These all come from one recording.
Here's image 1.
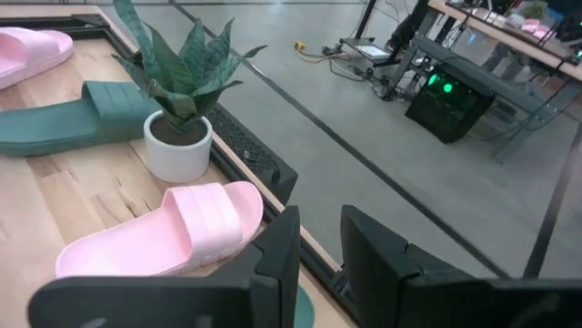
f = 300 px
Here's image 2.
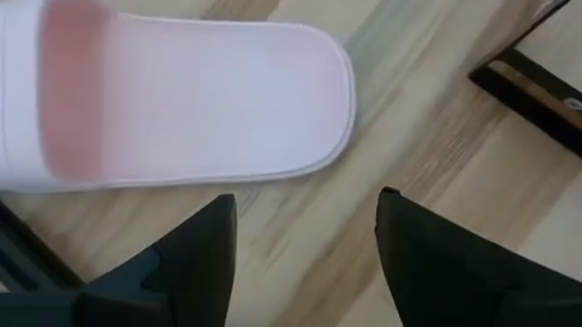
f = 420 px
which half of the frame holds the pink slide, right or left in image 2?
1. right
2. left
2
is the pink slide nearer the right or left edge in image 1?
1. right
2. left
2
